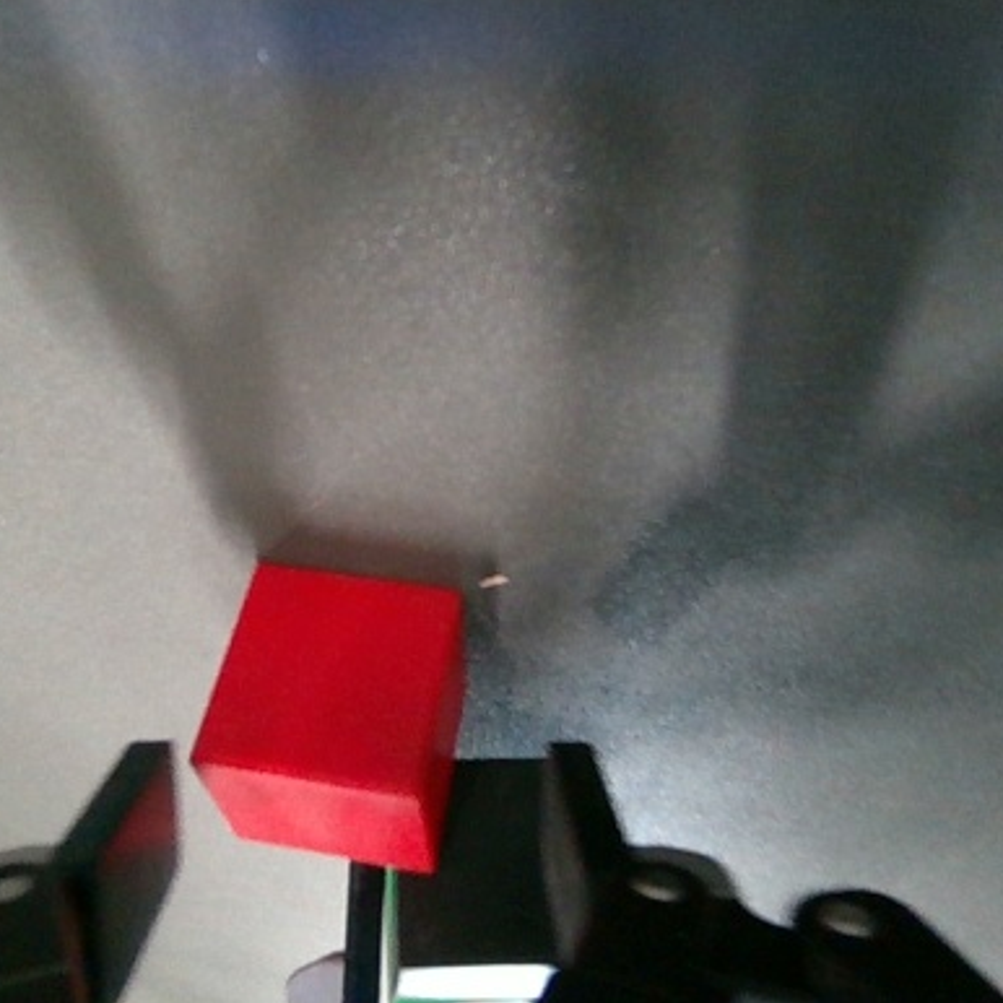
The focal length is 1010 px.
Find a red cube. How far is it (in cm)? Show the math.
Pixel: (326, 747)
Opposite edges: (307, 847), (353, 578)
Span in the image = √((353 - 307)² + (847 - 578)²) = 273 px
True span ≈ 4.1 cm
Distance = focal length × true span / span in the image = 1010 × 4.1 / 273 = 15.2 cm
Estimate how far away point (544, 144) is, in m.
0.10
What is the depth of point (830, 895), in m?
0.11
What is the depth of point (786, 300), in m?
0.10
